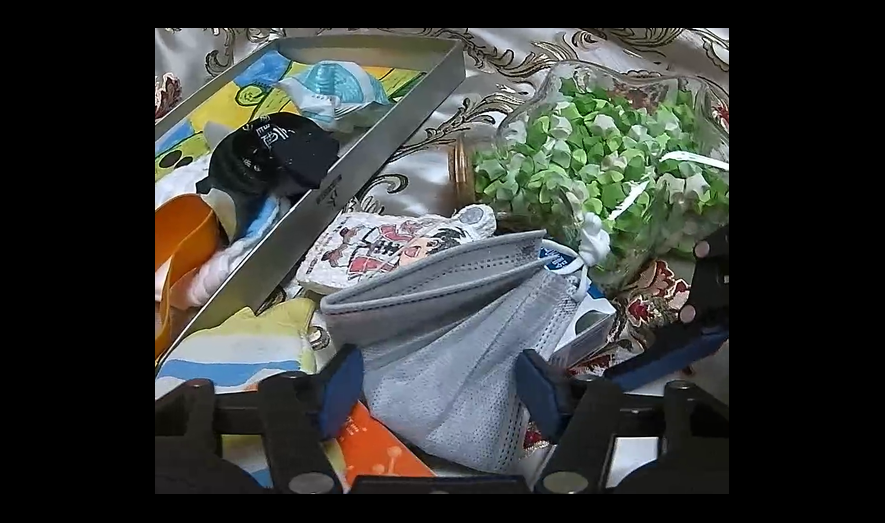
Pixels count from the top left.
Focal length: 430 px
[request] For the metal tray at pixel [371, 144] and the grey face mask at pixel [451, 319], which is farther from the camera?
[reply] The metal tray.
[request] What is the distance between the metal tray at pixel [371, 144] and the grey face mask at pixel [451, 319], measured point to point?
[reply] 150 mm.
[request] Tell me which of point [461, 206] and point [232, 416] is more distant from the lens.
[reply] Point [461, 206].
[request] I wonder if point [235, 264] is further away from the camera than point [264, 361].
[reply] Yes.
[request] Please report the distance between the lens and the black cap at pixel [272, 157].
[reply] 229 mm.
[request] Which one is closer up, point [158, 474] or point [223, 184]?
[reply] Point [158, 474].
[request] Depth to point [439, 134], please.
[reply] 309 mm.
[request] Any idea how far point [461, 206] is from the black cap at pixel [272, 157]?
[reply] 110 mm.
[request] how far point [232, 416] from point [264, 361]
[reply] 89 mm.
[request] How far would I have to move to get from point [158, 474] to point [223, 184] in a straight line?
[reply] 196 mm.
